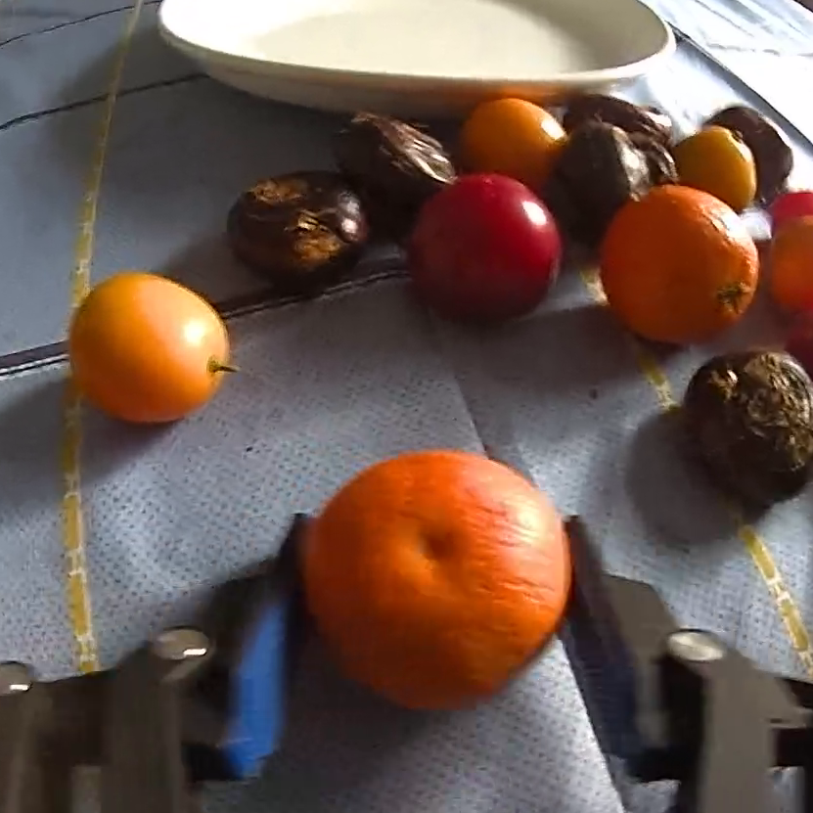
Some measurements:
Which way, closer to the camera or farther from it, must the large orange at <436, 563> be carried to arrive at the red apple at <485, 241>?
farther
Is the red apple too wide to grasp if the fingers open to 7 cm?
no
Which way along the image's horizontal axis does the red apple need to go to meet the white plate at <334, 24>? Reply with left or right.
left
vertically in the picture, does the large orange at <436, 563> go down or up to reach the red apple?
up
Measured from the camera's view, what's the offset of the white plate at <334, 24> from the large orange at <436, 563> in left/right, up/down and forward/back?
5.7 cm left / 22.6 cm up / 20.1 cm forward
